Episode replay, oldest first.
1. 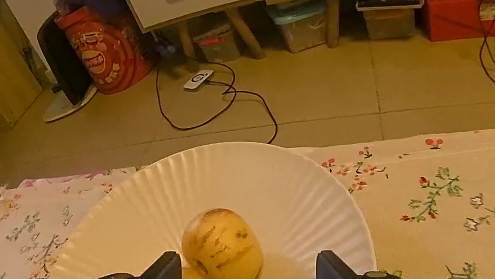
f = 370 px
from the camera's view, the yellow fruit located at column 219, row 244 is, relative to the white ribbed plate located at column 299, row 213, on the left.
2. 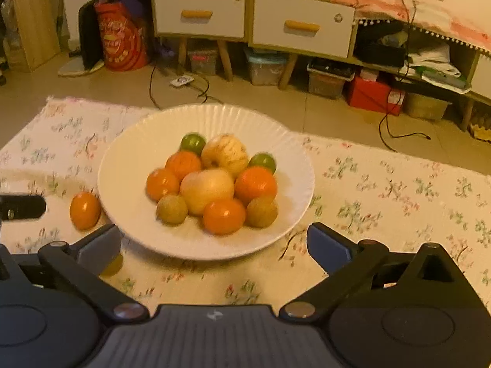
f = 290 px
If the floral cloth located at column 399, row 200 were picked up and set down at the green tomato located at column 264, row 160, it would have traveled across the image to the left.
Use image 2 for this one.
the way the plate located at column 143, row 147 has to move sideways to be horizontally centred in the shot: right.
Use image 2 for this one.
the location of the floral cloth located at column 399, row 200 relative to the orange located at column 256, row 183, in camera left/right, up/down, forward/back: 0.176 metres right, 0.027 metres down and 0.030 metres forward
